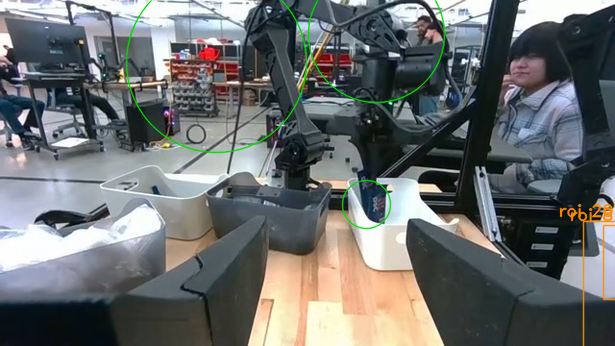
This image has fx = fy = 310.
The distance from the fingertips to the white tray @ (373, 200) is 406 mm.
